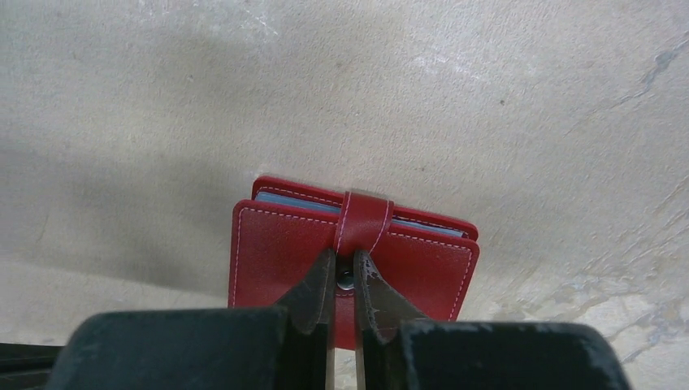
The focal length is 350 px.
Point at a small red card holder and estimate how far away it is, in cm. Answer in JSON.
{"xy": [424, 259], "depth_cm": 15.1}
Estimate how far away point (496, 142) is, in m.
0.150
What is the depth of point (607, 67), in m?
0.138
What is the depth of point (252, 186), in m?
0.159
